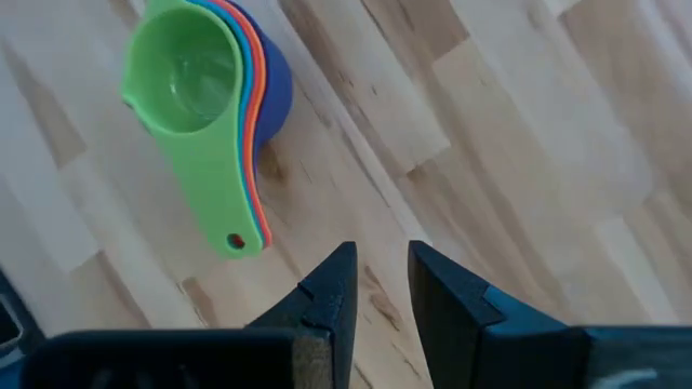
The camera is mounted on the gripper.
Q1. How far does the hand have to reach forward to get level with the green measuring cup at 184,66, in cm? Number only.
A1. 11.3

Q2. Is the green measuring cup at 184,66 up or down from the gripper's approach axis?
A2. up

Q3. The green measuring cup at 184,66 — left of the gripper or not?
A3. yes

